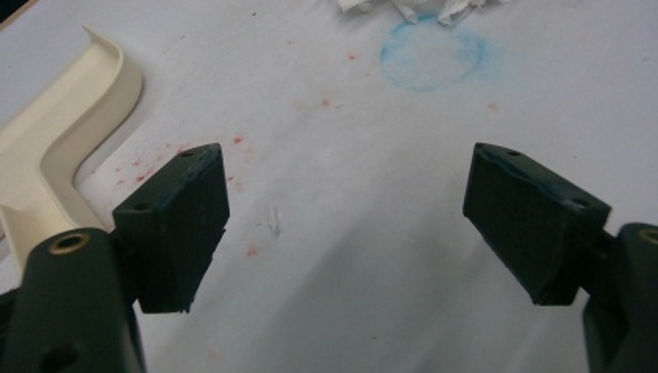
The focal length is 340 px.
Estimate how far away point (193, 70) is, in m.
0.20
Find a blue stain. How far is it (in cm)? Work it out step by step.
Pixel: (435, 56)
Endpoints: (382, 68), (479, 36)
Span in pixels = √((479 − 382)² + (68 − 36)²) = 102 px
Real span ≈ 4.5 cm
Depth = focal length × real span / span in pixels = 340 × 4.5 / 102 = 15.0 cm
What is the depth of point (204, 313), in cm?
12.6
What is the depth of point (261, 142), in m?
0.16
